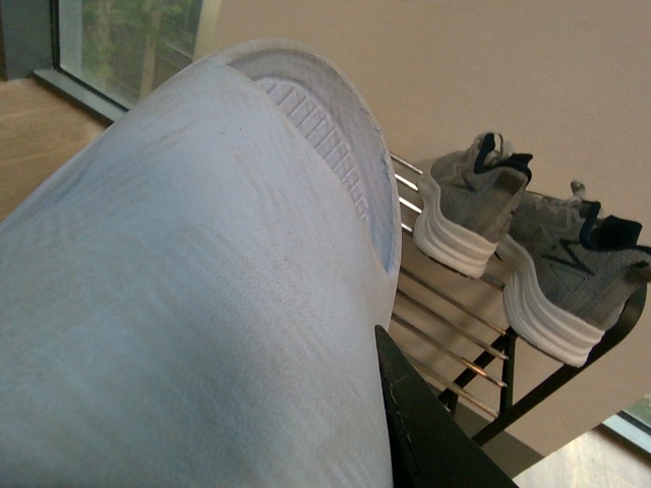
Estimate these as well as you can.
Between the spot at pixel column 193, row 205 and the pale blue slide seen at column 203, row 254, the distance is 9 mm.
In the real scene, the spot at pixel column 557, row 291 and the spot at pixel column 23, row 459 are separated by 362 mm, point to point.
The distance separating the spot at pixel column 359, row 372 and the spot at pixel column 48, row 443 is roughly 47 mm.
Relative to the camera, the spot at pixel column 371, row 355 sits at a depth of 73 mm.
